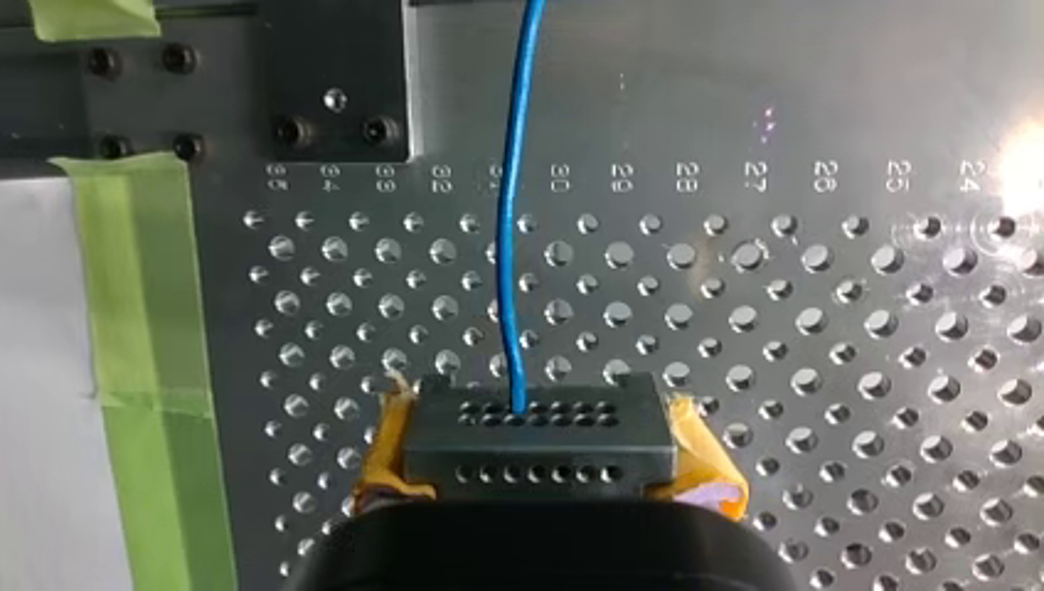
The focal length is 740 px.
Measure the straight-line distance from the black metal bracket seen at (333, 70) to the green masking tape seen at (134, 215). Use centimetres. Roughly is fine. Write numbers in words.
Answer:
ten centimetres
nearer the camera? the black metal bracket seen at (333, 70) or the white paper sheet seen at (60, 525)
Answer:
the black metal bracket
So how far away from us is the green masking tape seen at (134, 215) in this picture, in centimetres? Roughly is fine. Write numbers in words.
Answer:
twenty-seven centimetres
